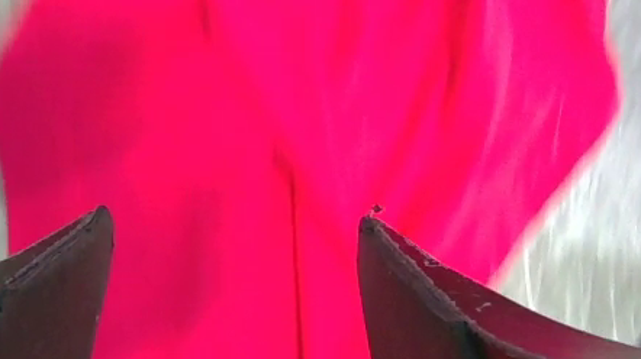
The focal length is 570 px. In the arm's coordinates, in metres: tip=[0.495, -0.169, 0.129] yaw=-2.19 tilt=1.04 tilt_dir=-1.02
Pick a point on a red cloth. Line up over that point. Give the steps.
Red cloth: at (255, 54)
Where the gripper would land: (102, 208)
Gap right in the image ≈ 0.068 m
Gap up in the image ≈ 0.072 m
Image right, in the arm's axes = (cos(yaw), sin(yaw)) = (cos(-2.19), sin(-2.19)) = (-0.580, -0.814)
Image up, in the arm's axes = (-sin(yaw), cos(yaw)) = (0.814, -0.580)
Move = gap right × image right + gap up × image up = 0.068 × (-0.580, -0.814) + 0.072 × (0.814, -0.580) = (0.019, -0.097) m
Goal = tip + move = (0.495, -0.169) + (0.019, -0.097) = (0.514, -0.266) m
Length of the move = √(0.019² + (-0.097)²) = 0.099 m
Already lined up (within 0.02 m)? 0.099 ≥ 0.02, so no
